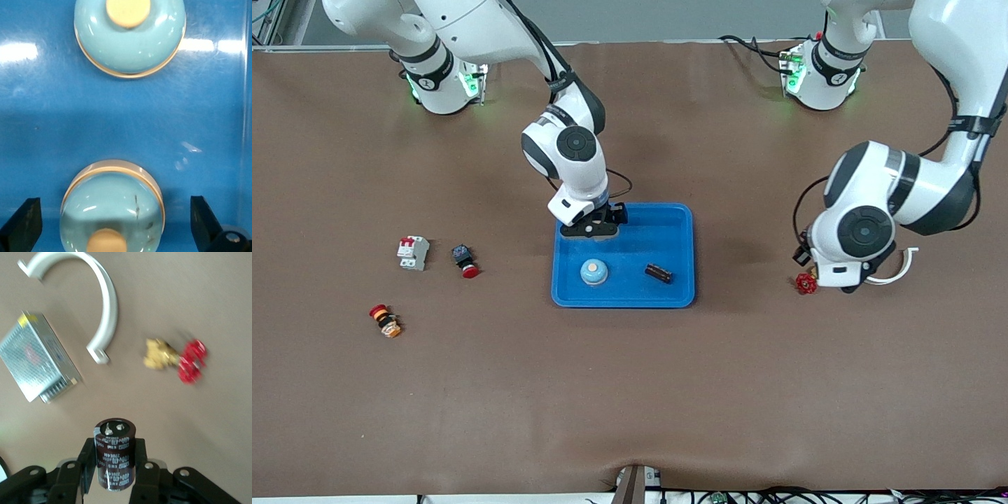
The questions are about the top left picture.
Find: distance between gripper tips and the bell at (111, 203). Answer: 3.7cm.
